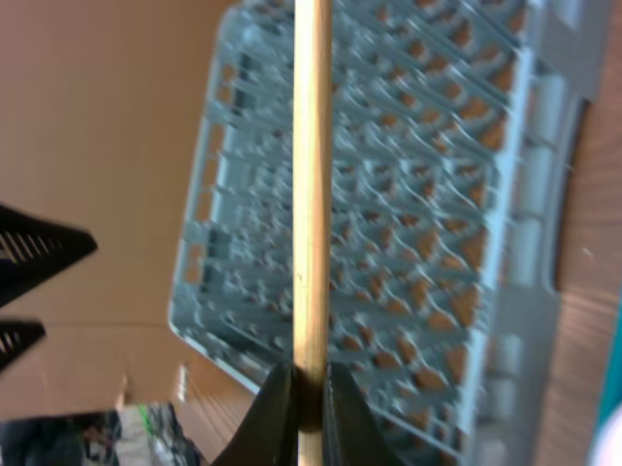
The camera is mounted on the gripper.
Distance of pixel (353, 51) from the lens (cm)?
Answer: It's roughly 51.9 cm from the lens.
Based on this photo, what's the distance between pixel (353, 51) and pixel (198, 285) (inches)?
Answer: That's roughly 16.2 in.
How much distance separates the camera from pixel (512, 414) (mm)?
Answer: Around 306 mm.
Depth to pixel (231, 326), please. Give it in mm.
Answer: The depth is 664 mm.
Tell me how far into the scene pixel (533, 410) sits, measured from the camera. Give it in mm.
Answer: I'd say 324 mm.
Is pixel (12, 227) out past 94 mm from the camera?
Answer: Yes.
